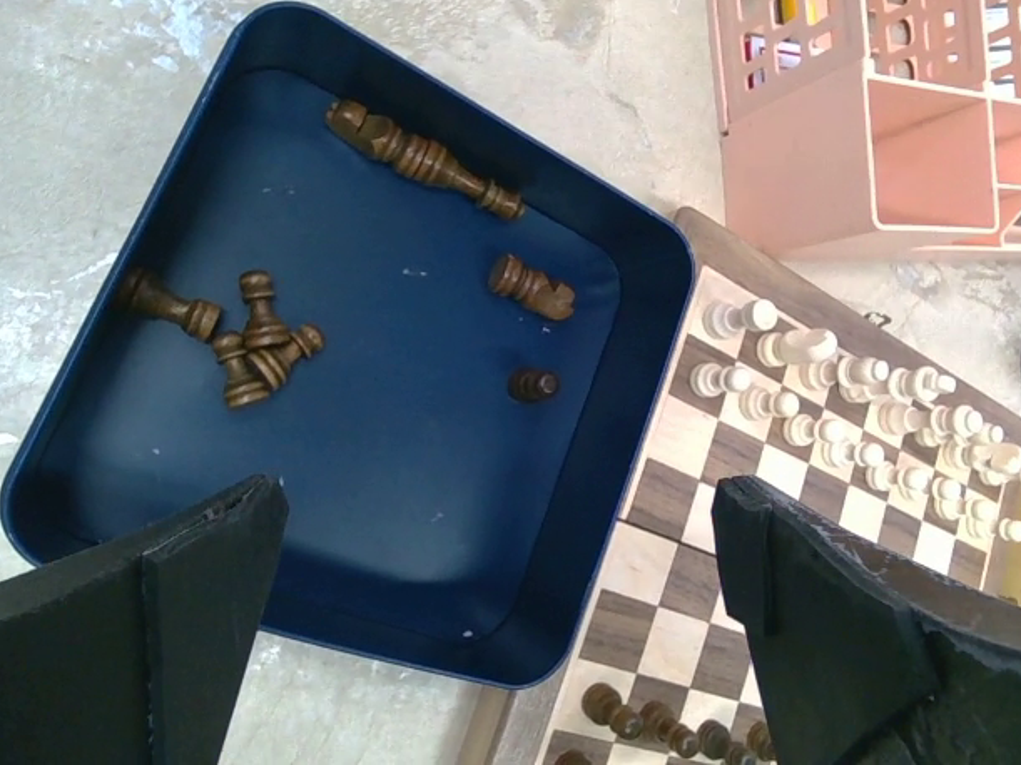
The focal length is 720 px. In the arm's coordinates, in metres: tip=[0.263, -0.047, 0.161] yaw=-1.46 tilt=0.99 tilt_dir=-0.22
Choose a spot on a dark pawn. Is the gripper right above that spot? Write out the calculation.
Dark pawn: at (532, 388)
Spot straight below the gripper: (357, 461)
Gap right in the image ≈ 0.065 m
Gap up in the image ≈ 0.030 m
Image right, in the arm's axes = (cos(yaw), sin(yaw)) = (cos(-1.46), sin(-1.46)) = (0.111, -0.994)
Image up, in the arm's axes = (-sin(yaw), cos(yaw)) = (0.994, 0.111)
Move = gap right × image right + gap up × image up = 0.065 × (0.111, -0.994) + 0.030 × (0.994, 0.111) = (0.037, -0.061) m
Target = tip + move = (0.263, -0.047) + (0.037, -0.061) = (0.300, -0.108) m
Distance to move = √(0.037² + (-0.061)²) = 0.071 m
Lined up (within 0.02 m)? 0.071 ≥ 0.02, so no
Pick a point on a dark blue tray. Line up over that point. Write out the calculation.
Dark blue tray: at (453, 485)
Spot straight below the gripper: (357, 461)
Gap right in the image ≈ 0.039 m
Gap up in the image ≈ -0.010 m
Image right, in the arm's axes = (cos(yaw), sin(yaw)) = (cos(-1.46), sin(-1.46)) = (0.111, -0.994)
Image up, in the arm's axes = (-sin(yaw), cos(yaw)) = (0.994, 0.111)
Move = gap right × image right + gap up × image up = 0.039 × (0.111, -0.994) + (-0.010) × (0.994, 0.111) = (-0.006, -0.040) m
Target = tip + move = (0.263, -0.047) + (-0.006, -0.040) = (0.257, -0.087) m
Distance to move = √((-0.006)² + (-0.040)²) = 0.040 m
Already lined up (within 0.02 m)? 0.040 ≥ 0.02, so no
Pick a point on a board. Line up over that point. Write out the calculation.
Board: at (660, 643)
Spot straight below the gripper: (357, 461)
Gap right in the image ≈ 0.128 m
Gap up in the image ≈ -0.080 m
Image right, in the arm's axes = (cos(yaw), sin(yaw)) = (cos(-1.46), sin(-1.46)) = (0.111, -0.994)
Image up, in the arm's axes = (-sin(yaw), cos(yaw)) = (0.994, 0.111)
Move = gap right × image right + gap up × image up = 0.128 × (0.111, -0.994) + (-0.080) × (0.994, 0.111) = (-0.065, -0.136) m
Target = tip + move = (0.263, -0.047) + (-0.065, -0.136) = (0.198, -0.183) m
Distance to move = √((-0.065)² + (-0.136)²) = 0.151 m
Already lined up (within 0.02 m)? 0.151 ≥ 0.02, so no
